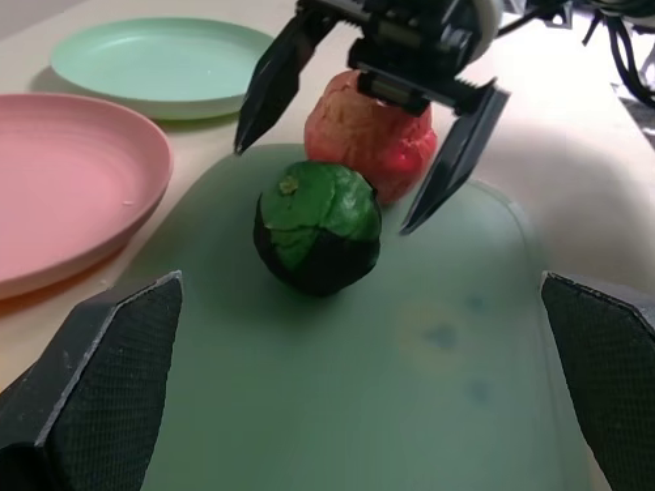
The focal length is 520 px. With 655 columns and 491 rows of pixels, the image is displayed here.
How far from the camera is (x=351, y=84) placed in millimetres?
277

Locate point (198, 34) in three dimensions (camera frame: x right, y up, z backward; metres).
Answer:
(-0.126, 0.206, -0.497)

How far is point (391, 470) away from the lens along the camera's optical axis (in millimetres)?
183

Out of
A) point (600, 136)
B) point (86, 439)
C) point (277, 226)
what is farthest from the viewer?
point (600, 136)

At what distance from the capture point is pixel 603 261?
11.48 inches

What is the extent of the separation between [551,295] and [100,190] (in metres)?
0.26

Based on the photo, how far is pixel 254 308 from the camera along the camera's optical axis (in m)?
0.24

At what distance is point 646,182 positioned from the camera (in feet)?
1.23

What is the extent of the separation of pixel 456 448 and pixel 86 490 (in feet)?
0.52

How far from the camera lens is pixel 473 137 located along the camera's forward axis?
204 mm

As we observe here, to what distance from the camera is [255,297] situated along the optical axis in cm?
24.2

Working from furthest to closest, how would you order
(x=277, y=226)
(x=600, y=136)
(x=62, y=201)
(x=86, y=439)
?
(x=600, y=136), (x=62, y=201), (x=277, y=226), (x=86, y=439)

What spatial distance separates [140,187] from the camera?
0.958 ft

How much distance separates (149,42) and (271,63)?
0.31 meters

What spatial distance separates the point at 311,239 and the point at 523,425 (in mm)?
111

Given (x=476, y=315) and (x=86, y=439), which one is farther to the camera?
(x=476, y=315)

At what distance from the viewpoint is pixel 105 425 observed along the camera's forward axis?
0.07m

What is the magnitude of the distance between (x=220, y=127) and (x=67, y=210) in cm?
13.6

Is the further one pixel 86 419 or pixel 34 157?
pixel 34 157

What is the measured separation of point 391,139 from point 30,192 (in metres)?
0.20

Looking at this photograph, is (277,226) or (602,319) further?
(277,226)

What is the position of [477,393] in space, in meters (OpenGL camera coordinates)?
(0.062, -0.061, -0.213)

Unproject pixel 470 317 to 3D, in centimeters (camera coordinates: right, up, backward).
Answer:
(6.7, -3.4, -24.5)
